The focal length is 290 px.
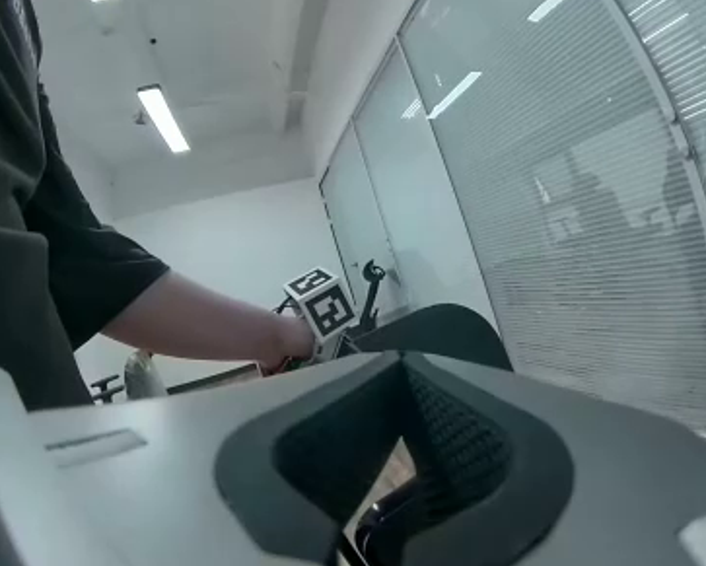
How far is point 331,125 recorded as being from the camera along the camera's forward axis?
9.618 ft

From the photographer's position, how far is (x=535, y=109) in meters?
0.861

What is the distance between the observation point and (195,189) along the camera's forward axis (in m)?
3.898

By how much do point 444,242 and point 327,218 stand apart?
2.786 m

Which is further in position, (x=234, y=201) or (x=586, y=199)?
(x=234, y=201)

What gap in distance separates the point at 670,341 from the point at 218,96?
4.362 m

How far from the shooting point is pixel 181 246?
3.907 m

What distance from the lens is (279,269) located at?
4210mm

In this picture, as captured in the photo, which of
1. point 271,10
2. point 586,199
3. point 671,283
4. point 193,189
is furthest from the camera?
point 193,189

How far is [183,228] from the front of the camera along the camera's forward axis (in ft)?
12.796

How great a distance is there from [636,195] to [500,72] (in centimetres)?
75.9

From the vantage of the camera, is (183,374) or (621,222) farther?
(183,374)

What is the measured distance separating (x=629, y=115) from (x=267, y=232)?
4161 millimetres

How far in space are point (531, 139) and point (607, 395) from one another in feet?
3.960

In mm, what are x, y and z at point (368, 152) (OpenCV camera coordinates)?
(110, -1135, 2410)

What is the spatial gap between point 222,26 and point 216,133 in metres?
1.817

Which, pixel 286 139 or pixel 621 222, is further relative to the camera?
pixel 286 139

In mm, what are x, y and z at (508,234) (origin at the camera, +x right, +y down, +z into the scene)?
(746, -213, 1273)

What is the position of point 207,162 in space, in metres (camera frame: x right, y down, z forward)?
(-2.163, -1.623, 3.901)

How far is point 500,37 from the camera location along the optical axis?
0.838 m

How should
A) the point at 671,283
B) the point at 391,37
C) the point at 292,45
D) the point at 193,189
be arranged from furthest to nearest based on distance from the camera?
the point at 193,189 > the point at 292,45 > the point at 391,37 > the point at 671,283

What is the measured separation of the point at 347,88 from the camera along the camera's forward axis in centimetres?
229.9

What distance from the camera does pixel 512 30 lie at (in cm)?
77.3
